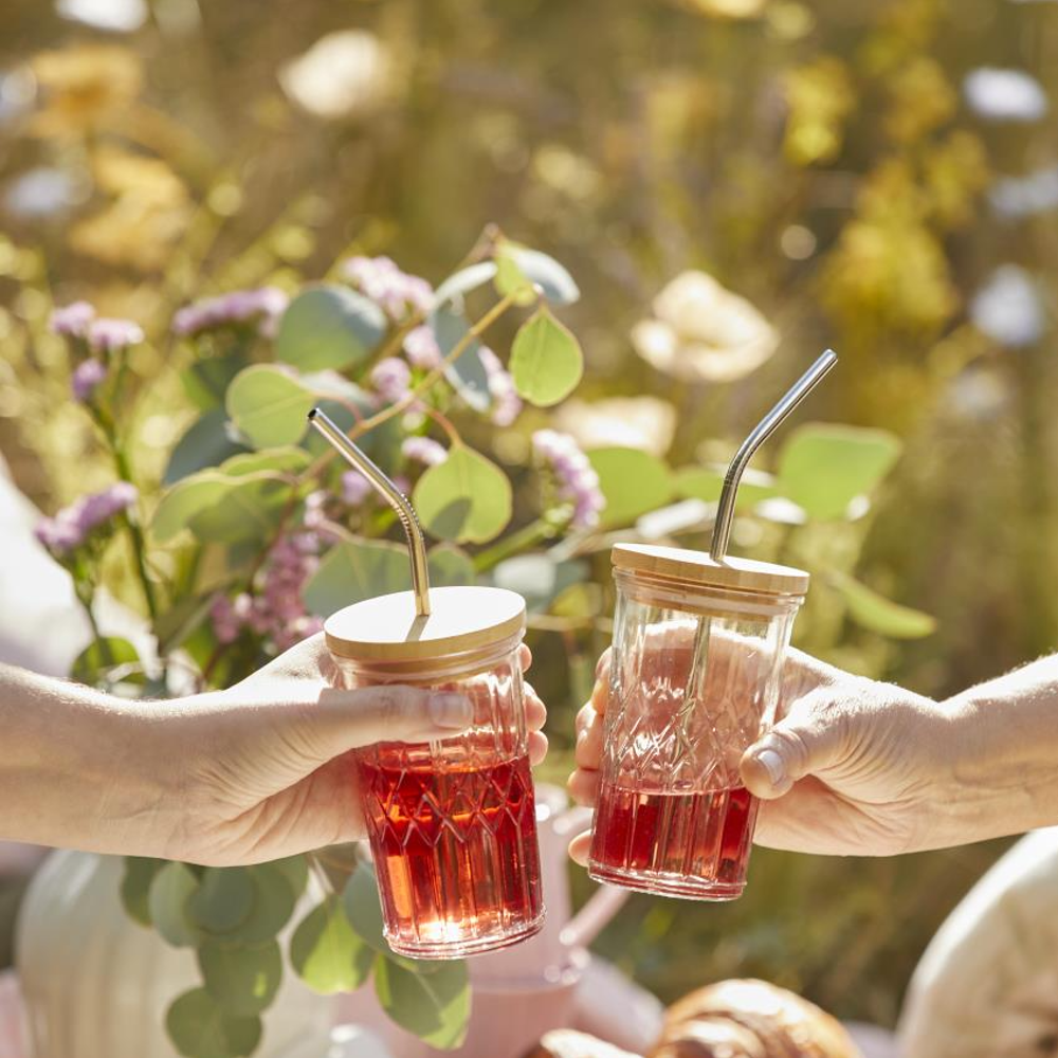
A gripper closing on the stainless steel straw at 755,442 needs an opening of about 0.2 inches.
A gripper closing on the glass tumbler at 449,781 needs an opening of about 2.6 inches.
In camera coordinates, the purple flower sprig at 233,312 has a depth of 45.6 inches.
